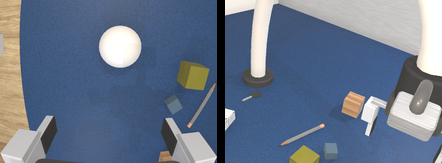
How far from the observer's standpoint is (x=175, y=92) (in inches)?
11.83

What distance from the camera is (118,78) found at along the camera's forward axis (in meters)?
0.293

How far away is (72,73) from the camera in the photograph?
11.52 inches

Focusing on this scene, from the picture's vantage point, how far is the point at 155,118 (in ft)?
1.059

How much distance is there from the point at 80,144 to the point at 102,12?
29.6cm

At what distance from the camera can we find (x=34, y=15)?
255 millimetres

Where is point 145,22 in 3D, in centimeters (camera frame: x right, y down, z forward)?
(6.4, -10.5, 25.6)

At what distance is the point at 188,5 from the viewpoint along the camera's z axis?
24.0 cm

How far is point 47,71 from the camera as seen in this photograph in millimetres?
292

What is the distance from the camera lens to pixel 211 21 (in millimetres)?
247

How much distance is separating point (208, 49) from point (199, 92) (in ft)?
0.311

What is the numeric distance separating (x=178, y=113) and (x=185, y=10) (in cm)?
21.7

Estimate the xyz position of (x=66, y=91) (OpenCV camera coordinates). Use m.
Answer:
(-0.085, 0.020, 0.306)

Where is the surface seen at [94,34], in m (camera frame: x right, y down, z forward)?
(-0.025, -0.082, 0.267)

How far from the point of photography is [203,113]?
0.318 metres
